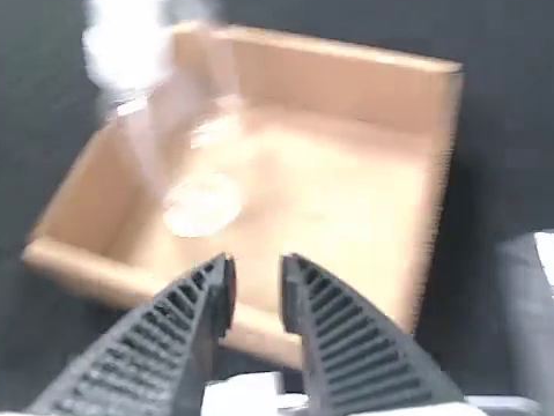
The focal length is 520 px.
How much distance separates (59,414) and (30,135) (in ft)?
0.867

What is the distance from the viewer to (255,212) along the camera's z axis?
0.880ft

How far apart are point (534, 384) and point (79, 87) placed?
0.288 metres

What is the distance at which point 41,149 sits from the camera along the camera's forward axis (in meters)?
0.304

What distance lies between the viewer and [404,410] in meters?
0.080

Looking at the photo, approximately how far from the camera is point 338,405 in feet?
0.270

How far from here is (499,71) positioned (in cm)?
29.3

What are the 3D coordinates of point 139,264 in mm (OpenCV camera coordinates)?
(-69, 28, 264)

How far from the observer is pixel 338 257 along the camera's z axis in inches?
9.87

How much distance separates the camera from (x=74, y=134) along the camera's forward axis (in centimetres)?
30.6

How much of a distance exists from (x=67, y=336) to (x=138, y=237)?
0.185ft

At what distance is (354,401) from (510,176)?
0.213 m

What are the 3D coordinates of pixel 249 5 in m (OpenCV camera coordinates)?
(-0.018, -0.133, 0.338)

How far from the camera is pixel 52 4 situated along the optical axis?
0.362 metres

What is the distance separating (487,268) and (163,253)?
0.509 feet

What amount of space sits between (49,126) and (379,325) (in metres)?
0.271

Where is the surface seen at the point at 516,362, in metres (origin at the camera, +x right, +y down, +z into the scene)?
(0.099, 0.064, 0.222)

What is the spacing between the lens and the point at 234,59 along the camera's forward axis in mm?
284
